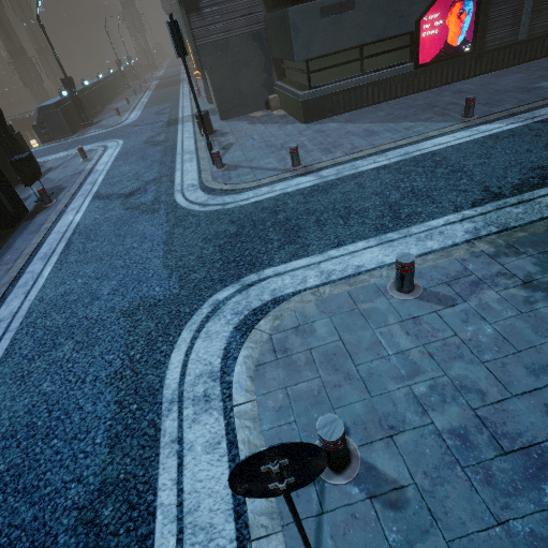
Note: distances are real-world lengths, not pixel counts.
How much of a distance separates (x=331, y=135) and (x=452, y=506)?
389 inches

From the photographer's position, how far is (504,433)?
10.6ft

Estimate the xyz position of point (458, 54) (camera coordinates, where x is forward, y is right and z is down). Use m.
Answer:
(11.91, 6.48, -7.77)

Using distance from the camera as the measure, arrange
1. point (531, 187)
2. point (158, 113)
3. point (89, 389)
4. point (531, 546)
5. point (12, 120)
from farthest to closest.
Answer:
point (12, 120), point (158, 113), point (531, 187), point (89, 389), point (531, 546)

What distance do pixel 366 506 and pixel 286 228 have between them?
4787mm

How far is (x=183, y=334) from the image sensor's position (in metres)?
5.06

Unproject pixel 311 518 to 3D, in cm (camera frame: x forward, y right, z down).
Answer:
(301, 31, 203)

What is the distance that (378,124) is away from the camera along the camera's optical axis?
10526 mm

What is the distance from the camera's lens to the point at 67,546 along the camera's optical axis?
10.5ft

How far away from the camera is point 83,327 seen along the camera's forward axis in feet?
18.4

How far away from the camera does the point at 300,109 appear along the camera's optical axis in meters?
12.0

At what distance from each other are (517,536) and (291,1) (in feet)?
45.6

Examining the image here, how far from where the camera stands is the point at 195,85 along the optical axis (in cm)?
2585

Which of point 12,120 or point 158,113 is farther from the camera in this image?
point 12,120

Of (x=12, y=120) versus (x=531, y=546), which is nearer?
(x=531, y=546)

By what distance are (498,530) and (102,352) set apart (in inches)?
193

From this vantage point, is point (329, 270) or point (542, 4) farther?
point (542, 4)

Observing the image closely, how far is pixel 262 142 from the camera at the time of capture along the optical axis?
11.5m

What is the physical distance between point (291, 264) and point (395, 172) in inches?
151

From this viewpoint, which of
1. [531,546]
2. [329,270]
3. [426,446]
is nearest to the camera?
[531,546]

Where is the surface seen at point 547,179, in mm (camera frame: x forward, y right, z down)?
(6408, 5010, -1756)

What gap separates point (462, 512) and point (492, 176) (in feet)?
20.4

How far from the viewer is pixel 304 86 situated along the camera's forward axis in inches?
483
